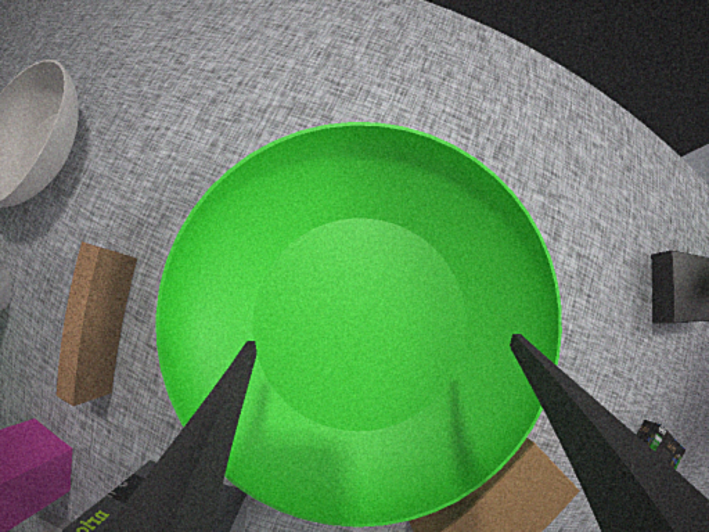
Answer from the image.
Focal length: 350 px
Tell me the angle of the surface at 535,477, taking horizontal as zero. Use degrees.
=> 0
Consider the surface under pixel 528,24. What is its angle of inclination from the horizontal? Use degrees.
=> 90
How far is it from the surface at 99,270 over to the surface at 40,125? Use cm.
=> 15.7
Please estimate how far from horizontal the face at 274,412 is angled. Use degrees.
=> 30
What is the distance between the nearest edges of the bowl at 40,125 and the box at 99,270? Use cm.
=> 6.2
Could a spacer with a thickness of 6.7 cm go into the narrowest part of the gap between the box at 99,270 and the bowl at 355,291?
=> No.
